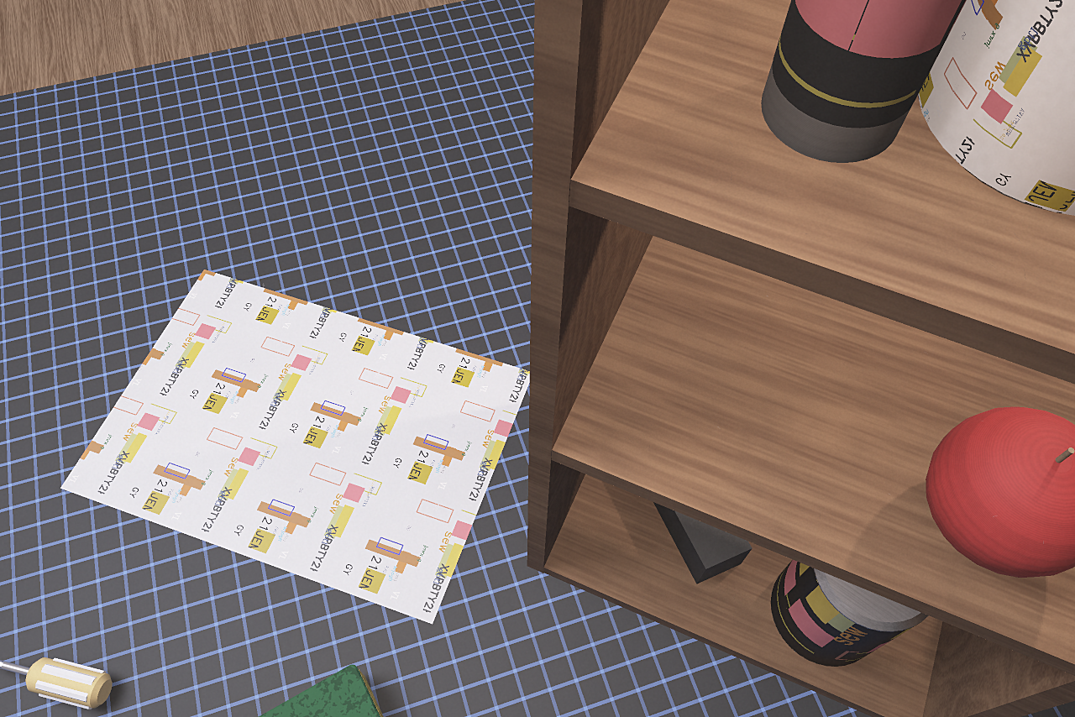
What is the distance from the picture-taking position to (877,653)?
0.595 metres

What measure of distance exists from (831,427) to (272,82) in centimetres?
65.6

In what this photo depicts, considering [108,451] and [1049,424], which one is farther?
[108,451]

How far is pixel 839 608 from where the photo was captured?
503 mm

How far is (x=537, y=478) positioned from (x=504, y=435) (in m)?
0.201

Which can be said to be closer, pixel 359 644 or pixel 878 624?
pixel 878 624

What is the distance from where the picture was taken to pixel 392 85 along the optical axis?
86.8cm

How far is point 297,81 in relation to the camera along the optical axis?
86.9cm

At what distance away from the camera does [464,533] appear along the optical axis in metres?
0.645

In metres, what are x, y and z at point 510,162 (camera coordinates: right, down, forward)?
(-0.025, -0.181, 0.821)

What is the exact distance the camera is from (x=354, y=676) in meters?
0.561

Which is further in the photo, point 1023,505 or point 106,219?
point 106,219

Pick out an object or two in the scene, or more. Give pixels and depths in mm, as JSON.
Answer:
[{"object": "screwdriver", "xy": [65, 682], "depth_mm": 569}]

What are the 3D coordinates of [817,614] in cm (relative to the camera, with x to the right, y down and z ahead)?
(16.6, 15.2, 52.8)

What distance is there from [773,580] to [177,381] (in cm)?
47.7

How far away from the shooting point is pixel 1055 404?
1.516 ft

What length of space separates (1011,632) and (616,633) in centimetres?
27.0

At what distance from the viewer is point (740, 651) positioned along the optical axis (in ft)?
1.950
